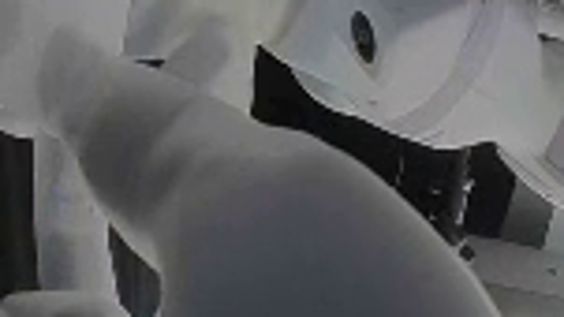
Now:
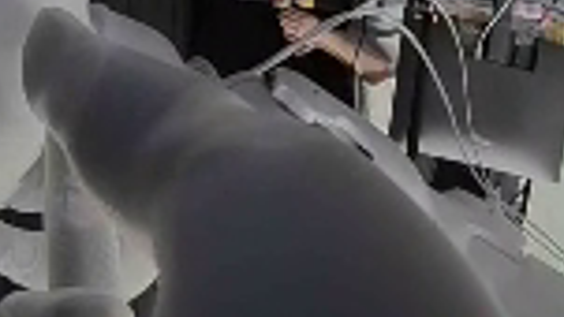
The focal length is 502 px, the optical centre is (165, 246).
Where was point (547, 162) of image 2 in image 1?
out of view
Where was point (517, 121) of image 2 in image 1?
out of view
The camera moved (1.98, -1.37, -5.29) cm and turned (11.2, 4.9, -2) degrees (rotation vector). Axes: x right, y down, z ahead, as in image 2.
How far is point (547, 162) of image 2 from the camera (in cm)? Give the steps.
Same point in image 1: out of view, so can't triangulate
Depth by eye ≈ 120.7 cm
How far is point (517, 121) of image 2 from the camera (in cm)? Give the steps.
Same point in image 1: out of view, so can't triangulate
Depth by eye ≈ 121.7 cm
